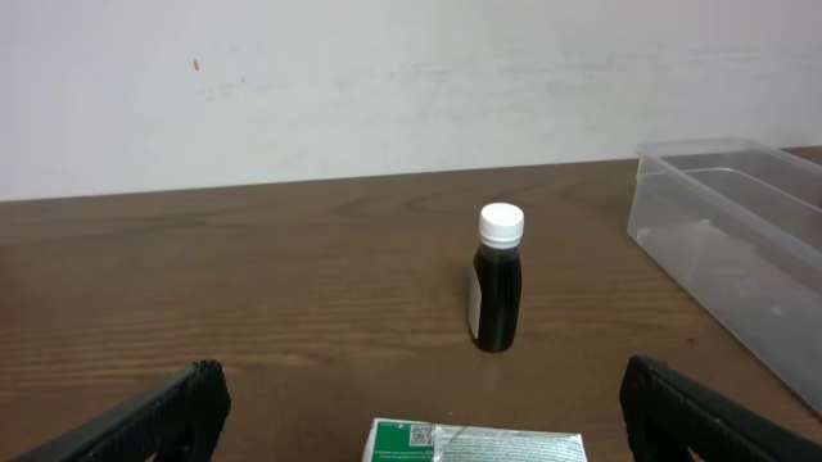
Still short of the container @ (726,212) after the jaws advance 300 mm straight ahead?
No.
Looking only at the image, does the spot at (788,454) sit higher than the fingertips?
No.
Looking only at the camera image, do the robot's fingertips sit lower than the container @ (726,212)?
Yes.
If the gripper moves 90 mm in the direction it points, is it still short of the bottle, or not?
Yes.
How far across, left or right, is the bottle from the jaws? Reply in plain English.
Should be 58 mm to the right.
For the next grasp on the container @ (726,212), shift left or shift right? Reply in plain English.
Right for the container @ (726,212).
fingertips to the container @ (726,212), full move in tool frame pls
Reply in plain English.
Shift 237 mm to the right, 52 mm down and 217 mm forward.
